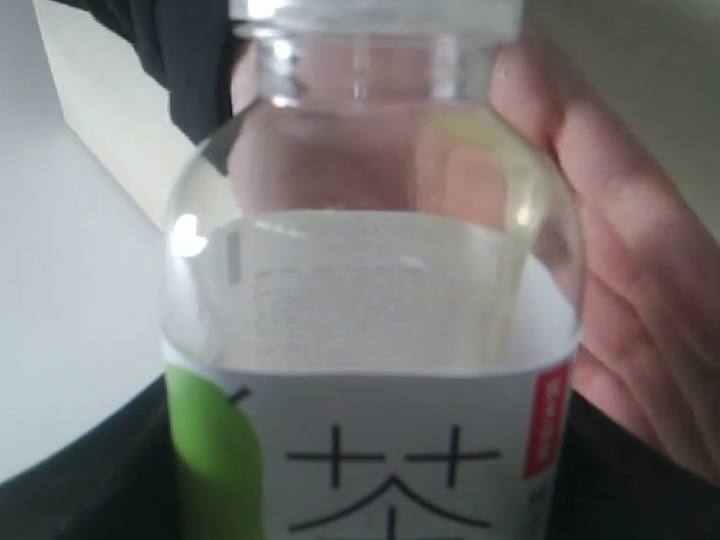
Between the white tea-label bottle at x=377, y=337 and pixel x=112, y=26, the one that comes first in depth is the white tea-label bottle at x=377, y=337.
In camera coordinates, pixel x=320, y=416 has a depth of 72 mm.
The real-world distance between pixel x=581, y=467 and the white tea-label bottle at x=377, y=337 is approximately 37 mm.
Seen from the camera, pixel x=404, y=426 lies at a depth of 72 mm.
